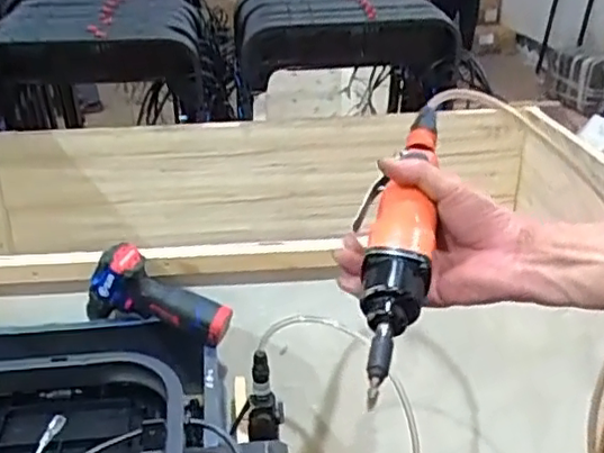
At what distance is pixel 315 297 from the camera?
1091 millimetres

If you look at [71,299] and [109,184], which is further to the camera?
[109,184]

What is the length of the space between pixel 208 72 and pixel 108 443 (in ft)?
3.805

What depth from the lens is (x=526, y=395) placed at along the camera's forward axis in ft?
4.089

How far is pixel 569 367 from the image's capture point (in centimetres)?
124.0

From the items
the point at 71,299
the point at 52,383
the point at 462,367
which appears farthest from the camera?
the point at 462,367

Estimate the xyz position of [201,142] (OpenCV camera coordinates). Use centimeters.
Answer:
(-23.0, -19.4, 158.0)

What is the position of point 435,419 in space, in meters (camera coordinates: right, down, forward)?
(0.234, 0.338, 1.225)

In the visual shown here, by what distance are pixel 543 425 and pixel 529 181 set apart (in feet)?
2.359

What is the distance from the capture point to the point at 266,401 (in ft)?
3.160

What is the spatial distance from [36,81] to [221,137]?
45.9 cm

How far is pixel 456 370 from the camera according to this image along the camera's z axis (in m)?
1.192

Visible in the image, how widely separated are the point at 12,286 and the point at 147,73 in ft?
2.329

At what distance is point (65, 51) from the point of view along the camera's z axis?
149.1 cm

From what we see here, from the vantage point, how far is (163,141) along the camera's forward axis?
1555 mm

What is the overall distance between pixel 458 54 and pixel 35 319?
45.09 inches

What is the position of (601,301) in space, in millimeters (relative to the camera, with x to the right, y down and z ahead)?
(208, 52, 491)

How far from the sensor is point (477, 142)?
66.85 inches

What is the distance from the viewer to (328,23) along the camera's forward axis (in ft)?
5.260

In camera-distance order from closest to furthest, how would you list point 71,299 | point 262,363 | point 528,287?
point 528,287
point 262,363
point 71,299

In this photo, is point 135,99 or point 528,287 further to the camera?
point 135,99

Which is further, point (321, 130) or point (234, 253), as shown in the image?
point (321, 130)

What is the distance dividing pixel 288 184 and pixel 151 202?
0.332 m
